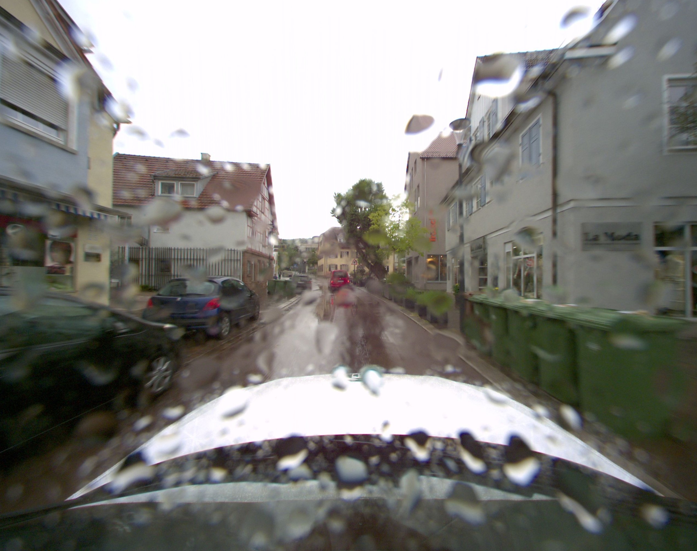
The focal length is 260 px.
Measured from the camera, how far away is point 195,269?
1826 cm

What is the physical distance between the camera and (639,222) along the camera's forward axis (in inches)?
229

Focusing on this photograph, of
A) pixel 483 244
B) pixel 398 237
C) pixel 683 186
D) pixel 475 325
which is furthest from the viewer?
pixel 398 237

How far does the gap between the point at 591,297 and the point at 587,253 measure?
100cm

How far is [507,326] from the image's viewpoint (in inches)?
154

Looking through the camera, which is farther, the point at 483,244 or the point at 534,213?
the point at 483,244

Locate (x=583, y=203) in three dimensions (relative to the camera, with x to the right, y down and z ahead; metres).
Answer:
(5.42, -1.62, 5.94)

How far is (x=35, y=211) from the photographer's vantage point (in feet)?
22.4

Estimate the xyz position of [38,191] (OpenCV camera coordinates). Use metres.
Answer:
(-6.99, -1.88, 6.15)

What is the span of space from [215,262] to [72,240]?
439 inches

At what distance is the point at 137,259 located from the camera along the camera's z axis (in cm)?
1786

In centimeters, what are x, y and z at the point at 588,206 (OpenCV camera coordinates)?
(554, -155, 593)

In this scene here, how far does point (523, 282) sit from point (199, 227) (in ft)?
62.5

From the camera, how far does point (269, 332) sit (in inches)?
277

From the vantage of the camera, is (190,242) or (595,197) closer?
(595,197)

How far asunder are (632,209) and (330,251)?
184 feet

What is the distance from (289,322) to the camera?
27.6 feet

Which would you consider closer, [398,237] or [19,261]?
[19,261]

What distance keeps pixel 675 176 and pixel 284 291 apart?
1780 centimetres

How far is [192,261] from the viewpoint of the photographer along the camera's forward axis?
18.3m

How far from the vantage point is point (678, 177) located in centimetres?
564

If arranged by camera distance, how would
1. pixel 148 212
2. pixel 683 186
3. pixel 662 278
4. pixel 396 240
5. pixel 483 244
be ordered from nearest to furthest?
pixel 683 186 < pixel 662 278 < pixel 483 244 < pixel 396 240 < pixel 148 212

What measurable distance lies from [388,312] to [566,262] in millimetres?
5654
